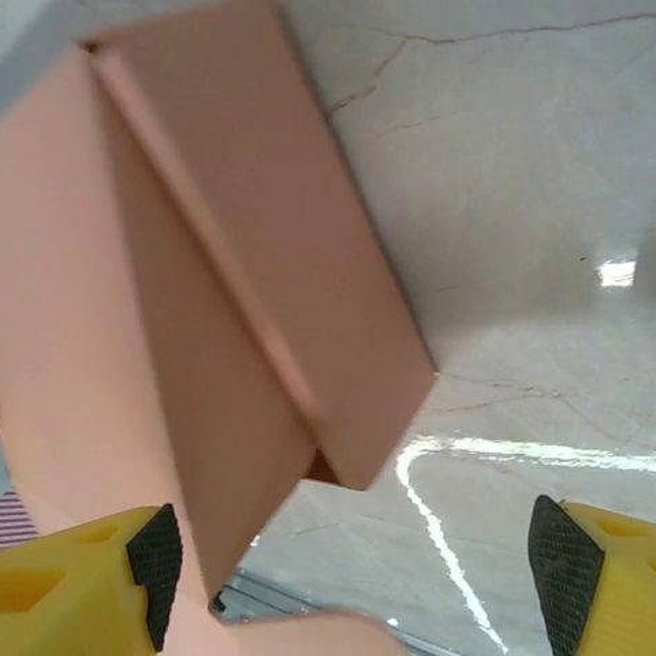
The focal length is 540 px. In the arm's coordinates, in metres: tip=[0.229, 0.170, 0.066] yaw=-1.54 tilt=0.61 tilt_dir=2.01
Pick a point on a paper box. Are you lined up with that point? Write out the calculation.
Paper box: pixel (190, 328)
Going straight down, the gripper lands at: (485, 339)
Error right in the picture: about -0.042 m
Error up in the picture: about 0.021 m
Picture right, in the arm's axes = (cos(yaw), sin(yaw)) = (cos(-1.54), sin(-1.54)) = (0.031, -1.000)
Picture up, in the arm's axes = (-sin(yaw), cos(yaw)) = (1.000, 0.031)
Move = error right * picture right + error up * picture up = -0.042 * (0.031, -1.000) + 0.021 * (1.000, 0.031) = (0.020, 0.043) m
New position = tip + move = (0.229, 0.170) + (0.020, 0.043) = (0.249, 0.213) m
Distance to move = sqrt(0.020^2 + 0.043^2) = 0.047 m
Lined up (within 0.02 m)? 0.047 >= 0.02, so no
